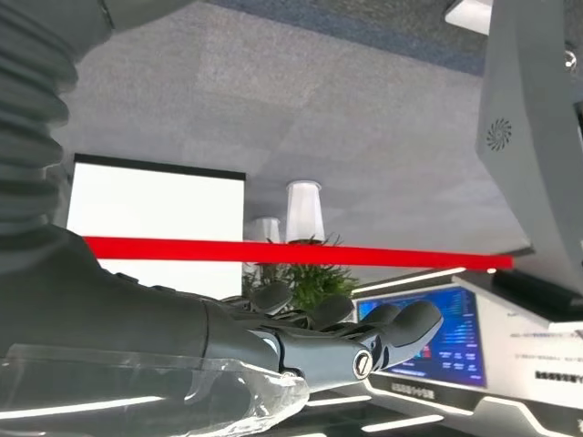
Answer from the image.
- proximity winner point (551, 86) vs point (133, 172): Point (551, 86).
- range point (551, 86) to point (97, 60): 1.723 m.
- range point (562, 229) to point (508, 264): 0.196 m.
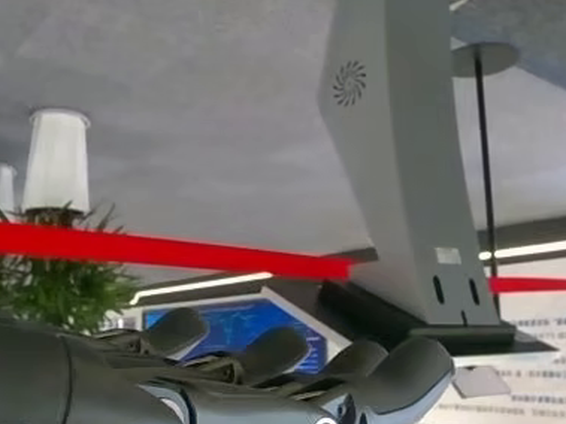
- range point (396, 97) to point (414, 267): 0.330 m.
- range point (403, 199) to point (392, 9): 0.386 m.
